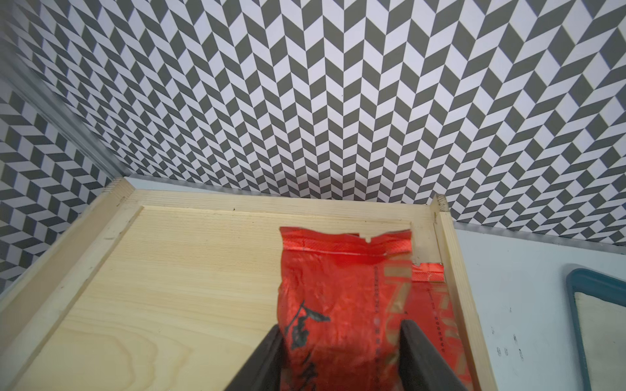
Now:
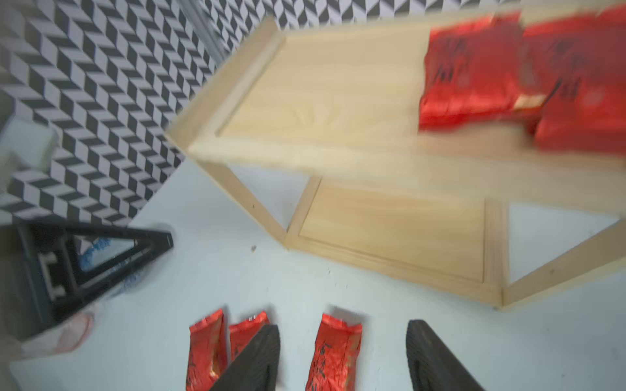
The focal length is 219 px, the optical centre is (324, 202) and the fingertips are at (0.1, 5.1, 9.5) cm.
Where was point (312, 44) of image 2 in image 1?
[175, 223]
